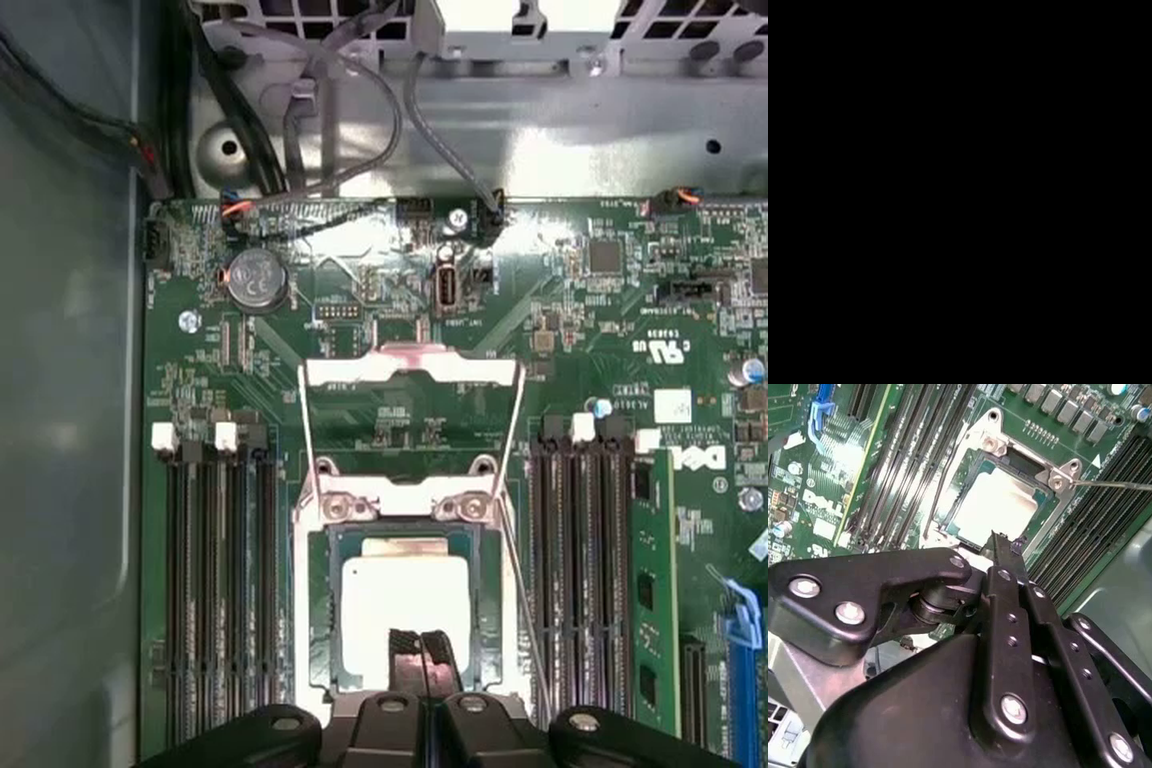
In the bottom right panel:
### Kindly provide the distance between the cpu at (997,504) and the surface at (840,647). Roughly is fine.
approx. 15 cm

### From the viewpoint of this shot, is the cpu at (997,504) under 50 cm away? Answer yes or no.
yes

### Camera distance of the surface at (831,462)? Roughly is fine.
approx. 20 cm

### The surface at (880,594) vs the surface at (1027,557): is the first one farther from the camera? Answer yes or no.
no

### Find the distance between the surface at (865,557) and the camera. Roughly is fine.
approx. 9 cm

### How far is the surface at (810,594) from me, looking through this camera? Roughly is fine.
approx. 7 cm

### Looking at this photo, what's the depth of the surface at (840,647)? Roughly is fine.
approx. 7 cm

